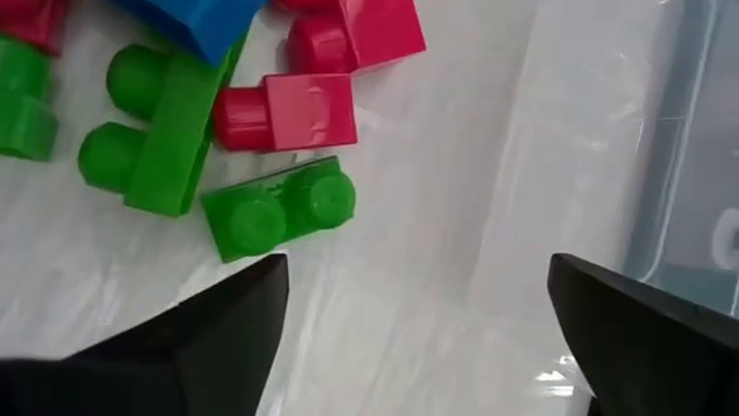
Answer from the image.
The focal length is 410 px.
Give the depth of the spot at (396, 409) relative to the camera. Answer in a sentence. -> The camera is separated from the spot at (396, 409) by 233 millimeters.
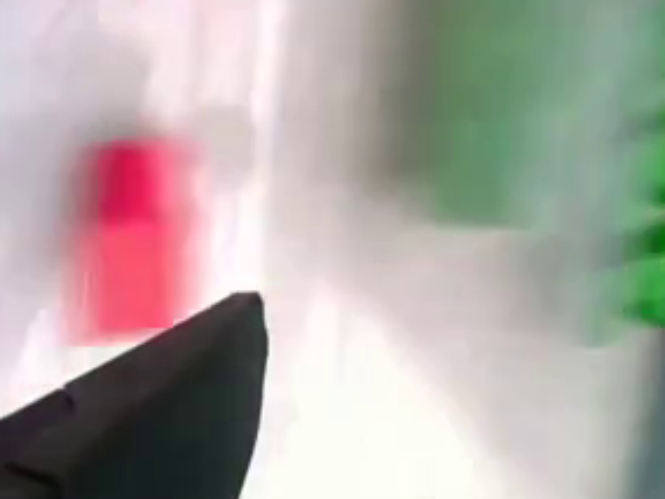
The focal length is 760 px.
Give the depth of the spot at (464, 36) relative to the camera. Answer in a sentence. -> The camera is separated from the spot at (464, 36) by 256 millimeters.
